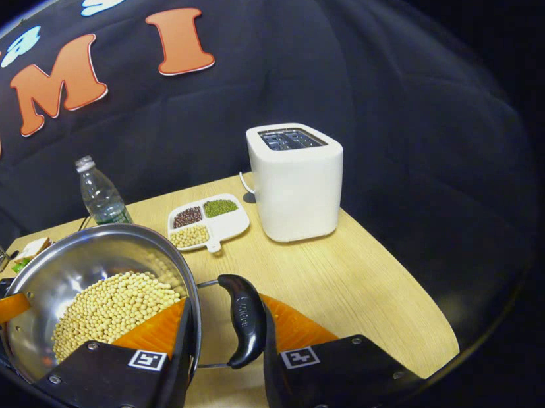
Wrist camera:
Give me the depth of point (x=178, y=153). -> That's 0.583 m.
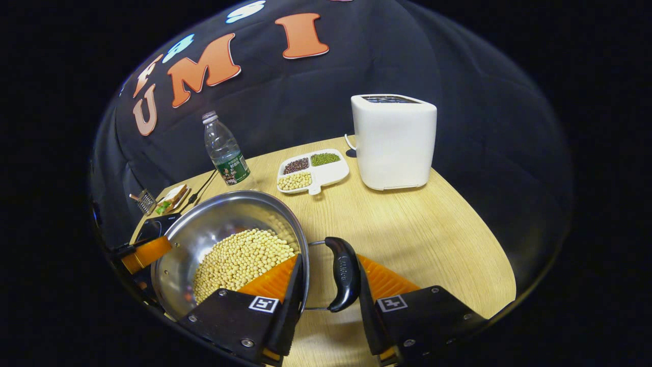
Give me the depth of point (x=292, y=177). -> That's 0.328 m.
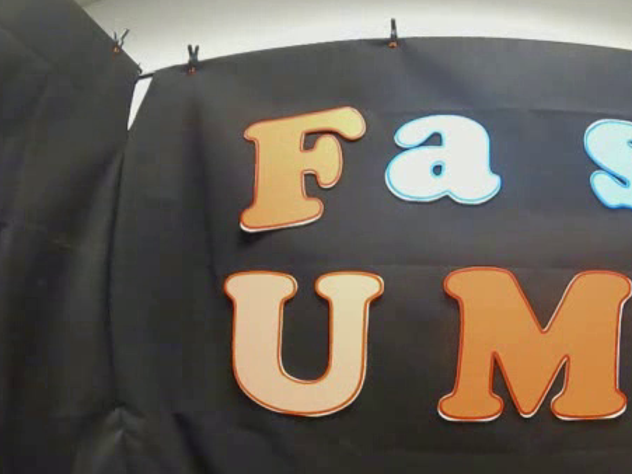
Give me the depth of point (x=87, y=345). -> That's 0.827 m.
